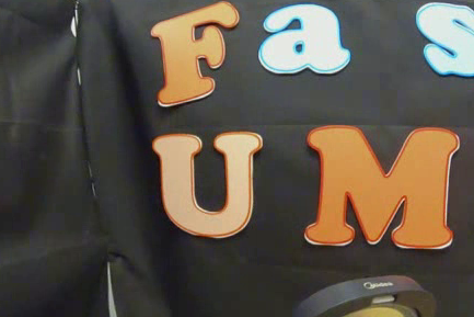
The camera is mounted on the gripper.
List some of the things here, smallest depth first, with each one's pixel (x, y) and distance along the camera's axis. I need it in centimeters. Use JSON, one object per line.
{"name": "orange letter", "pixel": [350, 171], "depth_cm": 75.6}
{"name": "light blue letter", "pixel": [304, 36], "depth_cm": 78.7}
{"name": "orange letter", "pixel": [185, 38], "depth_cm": 93.9}
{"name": "orange letter", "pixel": [176, 153], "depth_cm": 99.0}

